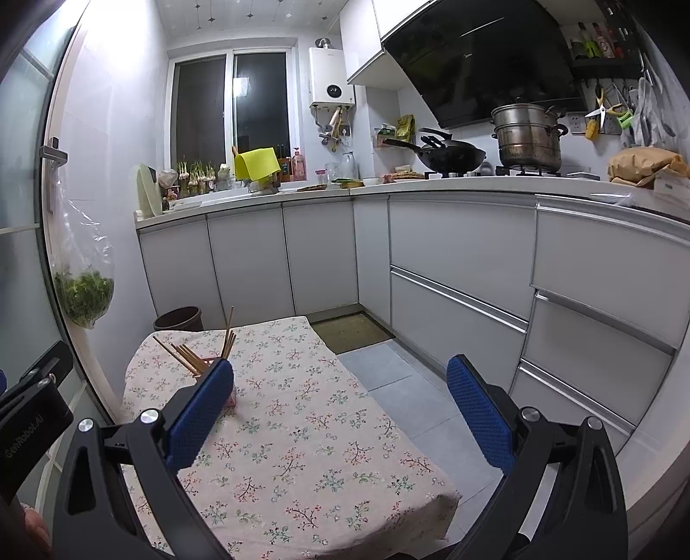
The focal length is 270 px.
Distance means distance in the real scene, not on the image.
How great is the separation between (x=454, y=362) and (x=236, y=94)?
2.309 meters

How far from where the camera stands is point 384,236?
1210 mm

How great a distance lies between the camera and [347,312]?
5.377 feet

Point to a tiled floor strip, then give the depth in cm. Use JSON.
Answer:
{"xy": [400, 387], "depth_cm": 100.2}

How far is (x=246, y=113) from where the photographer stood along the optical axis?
5.442 ft

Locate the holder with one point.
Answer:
[231, 398]

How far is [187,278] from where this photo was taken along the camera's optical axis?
1.232 m

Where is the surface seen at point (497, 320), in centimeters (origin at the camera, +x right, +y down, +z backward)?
(45.7, 9.9, -67.3)

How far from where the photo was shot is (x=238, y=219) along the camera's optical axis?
125.6 cm

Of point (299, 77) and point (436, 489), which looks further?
point (299, 77)

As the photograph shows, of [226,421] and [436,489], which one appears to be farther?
[226,421]

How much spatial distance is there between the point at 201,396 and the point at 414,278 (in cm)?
103.9

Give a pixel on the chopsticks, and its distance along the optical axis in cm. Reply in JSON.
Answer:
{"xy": [194, 355], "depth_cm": 43.9}

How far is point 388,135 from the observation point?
154.7 cm

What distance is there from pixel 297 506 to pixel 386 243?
1.094 m

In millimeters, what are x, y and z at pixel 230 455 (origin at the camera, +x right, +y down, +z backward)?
(-205, 314, -392)

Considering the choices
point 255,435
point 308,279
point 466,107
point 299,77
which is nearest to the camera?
point 255,435

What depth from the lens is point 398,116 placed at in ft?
5.327

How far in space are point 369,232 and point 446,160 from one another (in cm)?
53.6

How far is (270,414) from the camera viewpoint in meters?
0.506
